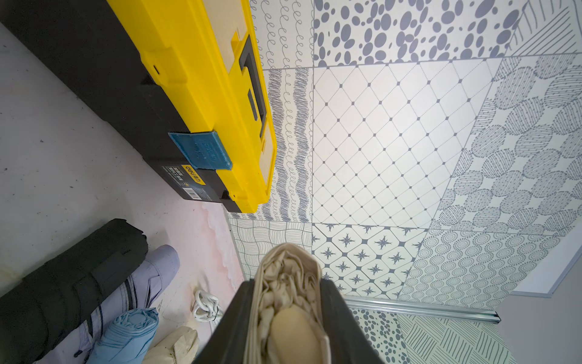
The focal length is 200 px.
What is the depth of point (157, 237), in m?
0.357
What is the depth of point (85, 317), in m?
0.216
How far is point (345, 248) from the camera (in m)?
0.694
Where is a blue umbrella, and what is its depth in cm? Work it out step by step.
Position in the image: (124, 343)
Opposite edges: (107, 329), (147, 349)
Size in pixels = √((147 − 107)² + (349 − 329)²) = 45 px
Actual size ≈ 5.0 cm
Depth = focal length × actual size / size in pixels = 200 × 5.0 / 45 = 22.2 cm
